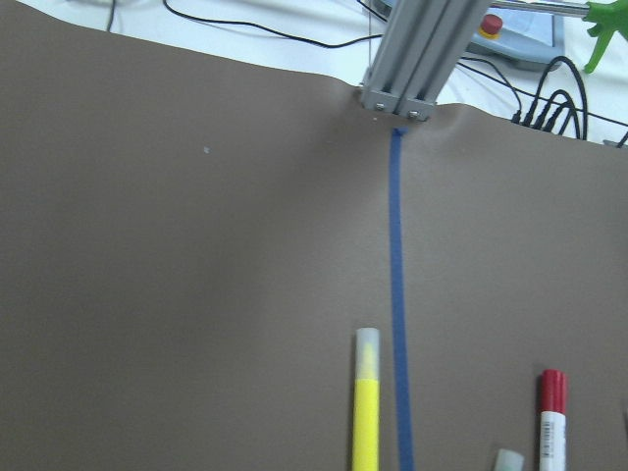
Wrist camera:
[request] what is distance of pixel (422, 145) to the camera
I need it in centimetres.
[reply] 42.9
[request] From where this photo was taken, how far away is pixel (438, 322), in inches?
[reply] 14.0
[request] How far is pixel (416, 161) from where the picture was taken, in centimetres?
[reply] 42.1
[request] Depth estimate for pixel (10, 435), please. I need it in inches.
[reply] 11.4
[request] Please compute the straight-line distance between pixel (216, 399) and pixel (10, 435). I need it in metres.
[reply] 0.130
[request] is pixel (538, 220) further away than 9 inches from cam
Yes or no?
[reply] Yes
